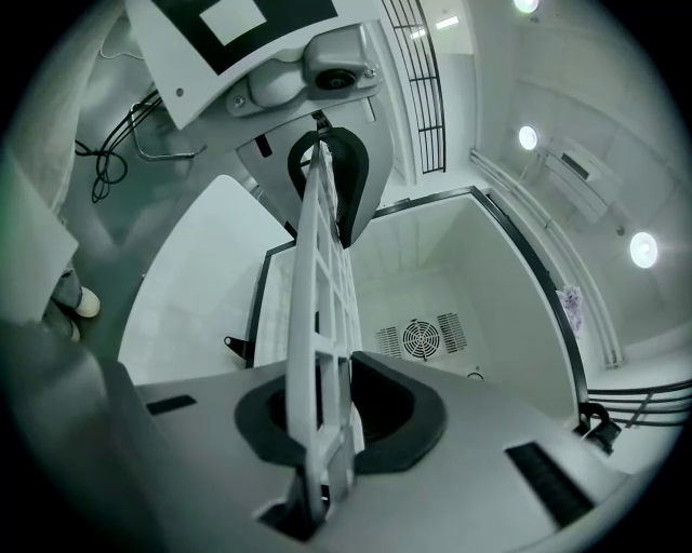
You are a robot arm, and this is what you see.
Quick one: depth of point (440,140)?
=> Approximately 328 cm.
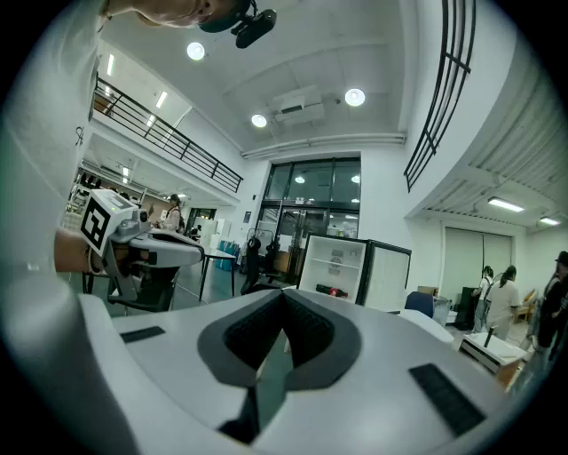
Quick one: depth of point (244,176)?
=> Approximately 566 cm.
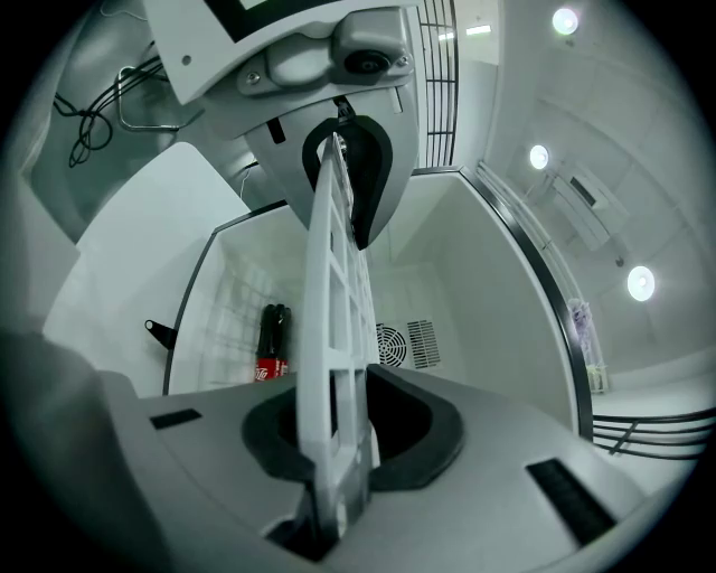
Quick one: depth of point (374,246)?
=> Approximately 32 cm.
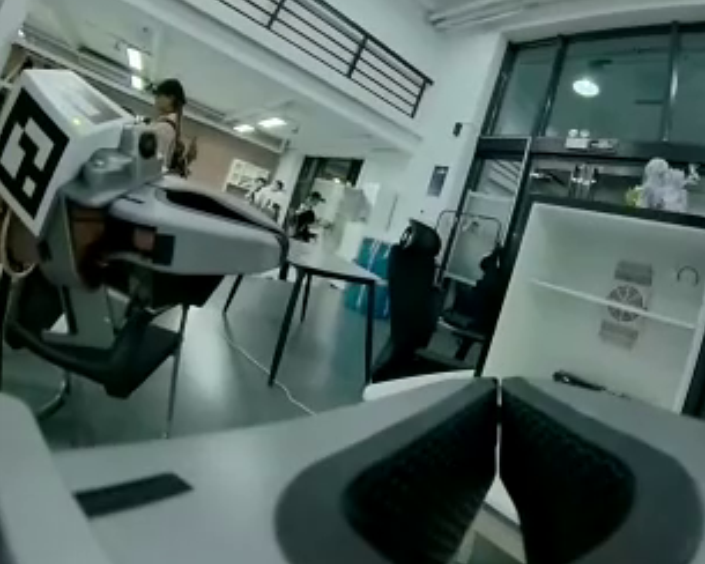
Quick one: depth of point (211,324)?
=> Approximately 285 cm.
